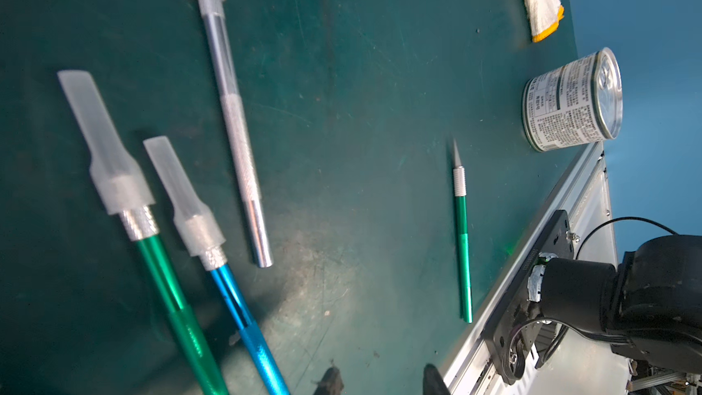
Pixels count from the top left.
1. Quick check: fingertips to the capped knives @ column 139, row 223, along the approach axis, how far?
2.0 centimeters
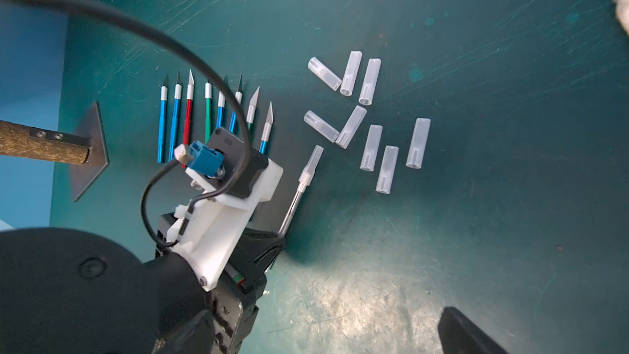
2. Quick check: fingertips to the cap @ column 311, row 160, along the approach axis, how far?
17.5 centimeters
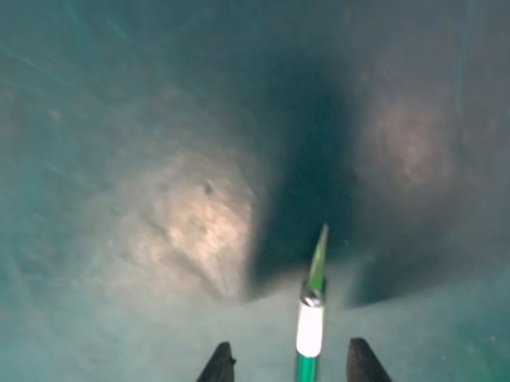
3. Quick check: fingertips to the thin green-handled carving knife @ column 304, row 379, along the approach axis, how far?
1.4 centimeters
